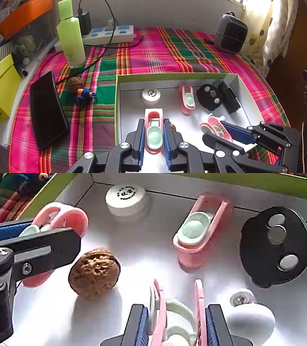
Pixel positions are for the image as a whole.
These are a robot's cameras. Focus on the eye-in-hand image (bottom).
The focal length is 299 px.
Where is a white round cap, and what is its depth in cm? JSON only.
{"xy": [127, 201], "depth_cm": 18.7}
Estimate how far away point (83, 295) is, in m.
0.156
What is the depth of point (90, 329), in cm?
15.5
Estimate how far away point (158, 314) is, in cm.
11.6
